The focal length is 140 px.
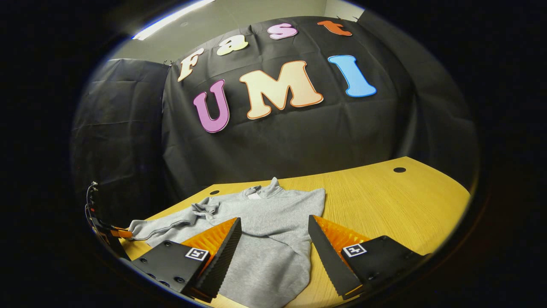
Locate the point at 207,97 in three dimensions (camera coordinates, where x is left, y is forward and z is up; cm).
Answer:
(41.2, 70.9, 42.6)

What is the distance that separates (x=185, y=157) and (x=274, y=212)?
83.8cm

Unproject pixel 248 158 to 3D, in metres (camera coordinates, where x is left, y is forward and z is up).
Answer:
(0.134, 0.709, -0.002)

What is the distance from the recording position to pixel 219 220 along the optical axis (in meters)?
0.350

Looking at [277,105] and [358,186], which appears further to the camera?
[277,105]

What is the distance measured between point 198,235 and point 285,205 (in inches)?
12.44

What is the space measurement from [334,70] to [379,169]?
566mm

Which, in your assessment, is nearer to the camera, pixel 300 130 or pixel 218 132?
pixel 300 130

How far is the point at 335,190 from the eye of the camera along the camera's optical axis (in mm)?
407

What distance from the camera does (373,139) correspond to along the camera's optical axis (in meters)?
0.516

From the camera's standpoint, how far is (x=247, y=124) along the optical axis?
2.205 ft

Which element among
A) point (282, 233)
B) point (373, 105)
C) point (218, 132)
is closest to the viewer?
point (282, 233)

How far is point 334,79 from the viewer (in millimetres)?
514

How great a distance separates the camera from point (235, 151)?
72.1cm

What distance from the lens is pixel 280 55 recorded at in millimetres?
554

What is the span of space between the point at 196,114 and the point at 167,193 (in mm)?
732

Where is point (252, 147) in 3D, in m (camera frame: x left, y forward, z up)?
(0.107, 0.690, 0.060)

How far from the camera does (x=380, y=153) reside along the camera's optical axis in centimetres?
51.6

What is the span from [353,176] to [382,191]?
0.175 m

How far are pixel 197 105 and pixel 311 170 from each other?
835 millimetres

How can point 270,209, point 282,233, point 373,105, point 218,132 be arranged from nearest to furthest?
point 282,233, point 270,209, point 373,105, point 218,132

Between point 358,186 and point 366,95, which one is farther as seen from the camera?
point 366,95

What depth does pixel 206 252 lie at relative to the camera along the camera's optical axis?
6.5 centimetres
